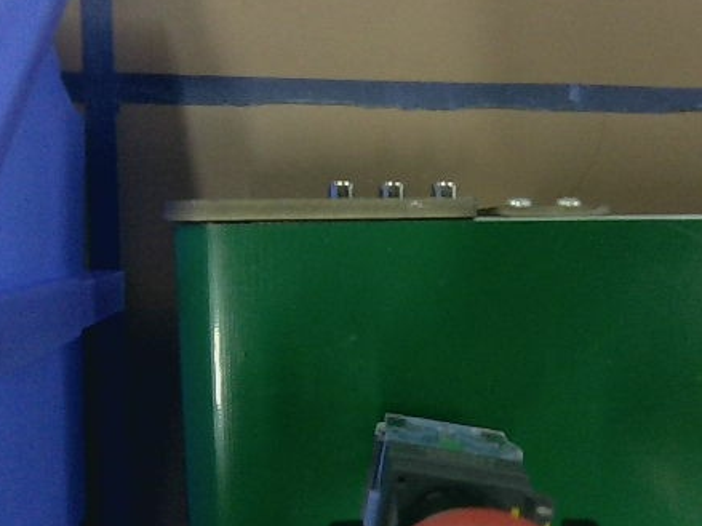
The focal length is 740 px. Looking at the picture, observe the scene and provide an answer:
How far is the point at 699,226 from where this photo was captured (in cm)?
20.3

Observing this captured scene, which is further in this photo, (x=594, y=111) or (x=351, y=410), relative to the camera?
(x=594, y=111)

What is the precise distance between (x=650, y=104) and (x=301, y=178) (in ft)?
0.44

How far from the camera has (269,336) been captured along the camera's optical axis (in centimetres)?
19.4

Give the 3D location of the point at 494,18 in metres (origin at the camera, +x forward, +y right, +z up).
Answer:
(0.268, 0.052, 0.088)

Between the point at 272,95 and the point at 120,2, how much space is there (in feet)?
0.19

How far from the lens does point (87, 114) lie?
25.6cm

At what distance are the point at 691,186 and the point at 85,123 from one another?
0.22 meters

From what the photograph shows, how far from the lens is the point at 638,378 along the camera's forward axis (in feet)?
0.67

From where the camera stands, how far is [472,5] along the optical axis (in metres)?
0.27

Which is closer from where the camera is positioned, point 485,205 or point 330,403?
point 330,403

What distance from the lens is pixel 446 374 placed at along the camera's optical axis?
199mm

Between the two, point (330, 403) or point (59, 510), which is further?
point (59, 510)

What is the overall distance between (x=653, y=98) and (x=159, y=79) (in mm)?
178

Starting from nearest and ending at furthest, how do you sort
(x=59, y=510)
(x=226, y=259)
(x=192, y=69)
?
1. (x=226, y=259)
2. (x=59, y=510)
3. (x=192, y=69)

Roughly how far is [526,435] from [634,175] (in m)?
0.12

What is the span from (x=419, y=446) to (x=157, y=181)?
139mm

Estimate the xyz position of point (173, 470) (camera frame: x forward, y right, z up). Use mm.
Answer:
(264, -63, -74)

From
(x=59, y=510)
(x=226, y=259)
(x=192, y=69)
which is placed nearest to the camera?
(x=226, y=259)

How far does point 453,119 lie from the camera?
0.879 feet

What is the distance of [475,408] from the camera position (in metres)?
0.20

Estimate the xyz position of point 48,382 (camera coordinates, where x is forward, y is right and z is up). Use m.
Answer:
(0.206, -0.082, -0.033)

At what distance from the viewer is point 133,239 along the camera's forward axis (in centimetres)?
25.9
